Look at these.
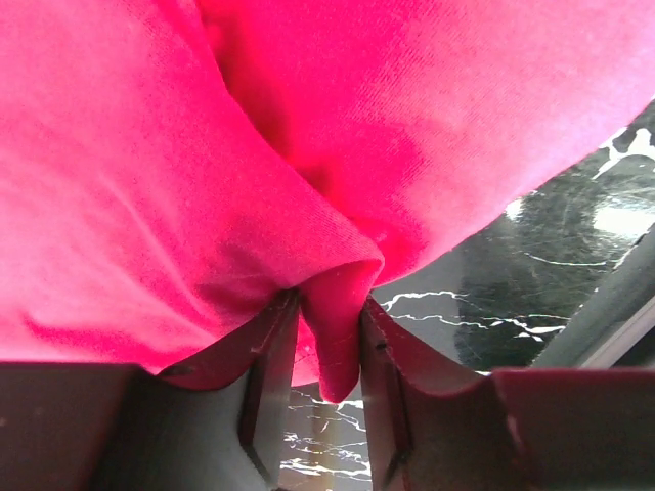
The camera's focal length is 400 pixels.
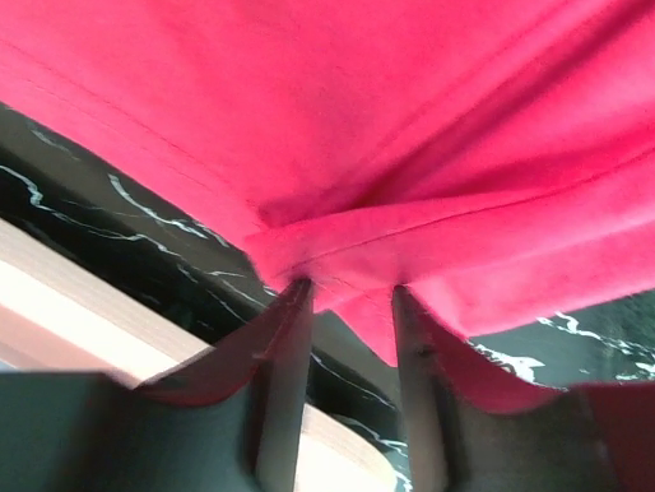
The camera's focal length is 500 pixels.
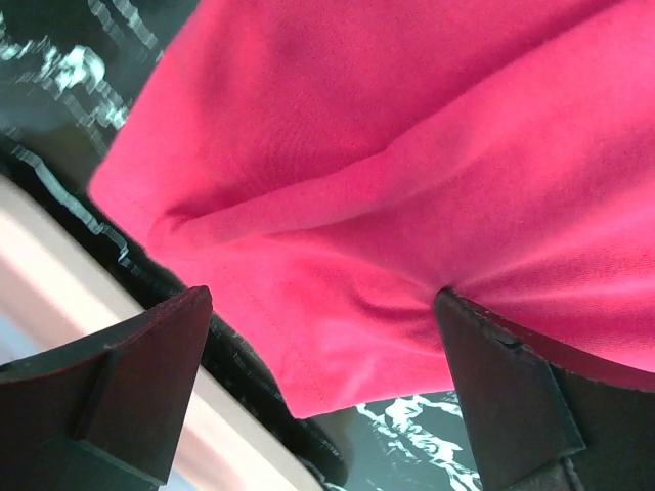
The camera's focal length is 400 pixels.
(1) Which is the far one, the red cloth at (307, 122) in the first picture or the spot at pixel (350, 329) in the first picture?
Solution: The spot at pixel (350, 329) in the first picture, I'd say.
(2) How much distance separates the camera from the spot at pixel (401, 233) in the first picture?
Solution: About 0.115 m from the camera.
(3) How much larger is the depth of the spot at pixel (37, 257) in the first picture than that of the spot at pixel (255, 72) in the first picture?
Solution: by 0.043 m
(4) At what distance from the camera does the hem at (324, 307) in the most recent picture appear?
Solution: I'd say 0.166 m.
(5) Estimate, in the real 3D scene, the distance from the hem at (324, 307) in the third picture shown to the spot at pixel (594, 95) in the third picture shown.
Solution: 0.115 m or so.
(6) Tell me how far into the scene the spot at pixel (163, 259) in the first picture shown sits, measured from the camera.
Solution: About 0.128 m from the camera.
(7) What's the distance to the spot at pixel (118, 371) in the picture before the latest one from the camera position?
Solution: I'd estimate 0.268 m.
